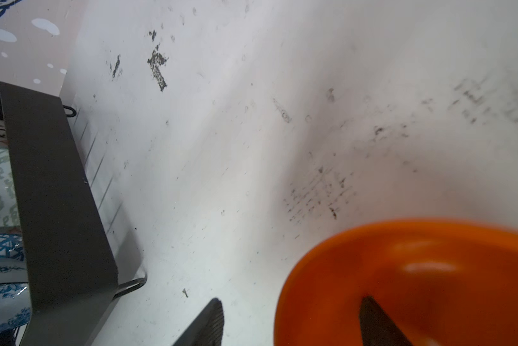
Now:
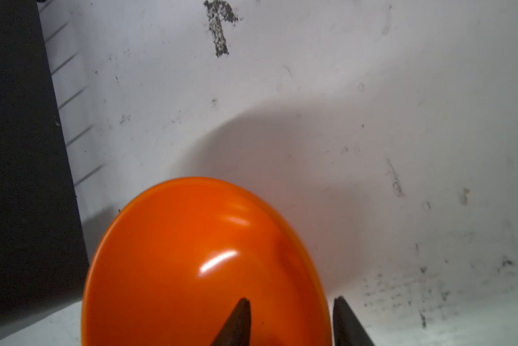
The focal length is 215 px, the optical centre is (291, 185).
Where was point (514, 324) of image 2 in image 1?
[401, 180]
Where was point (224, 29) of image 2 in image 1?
[161, 71]
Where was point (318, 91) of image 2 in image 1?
[220, 77]
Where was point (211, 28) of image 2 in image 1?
[154, 75]
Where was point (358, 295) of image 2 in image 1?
[284, 214]
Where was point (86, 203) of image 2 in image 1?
[118, 233]
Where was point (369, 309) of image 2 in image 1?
[293, 222]
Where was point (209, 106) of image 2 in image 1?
[165, 127]
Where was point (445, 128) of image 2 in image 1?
[303, 52]
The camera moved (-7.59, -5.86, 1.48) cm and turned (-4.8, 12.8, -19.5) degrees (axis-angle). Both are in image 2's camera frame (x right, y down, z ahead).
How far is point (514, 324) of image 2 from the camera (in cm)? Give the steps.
Match in image 1: (401, 180)
Lens distortion: small, but non-square pixels can throw off triangulation
Depth by eye ≈ 10.1 cm
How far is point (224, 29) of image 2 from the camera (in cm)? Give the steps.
Match in image 1: (161, 71)
Lens distortion: small, but non-square pixels can throw off triangulation
Depth by eye ≈ 15.6 cm
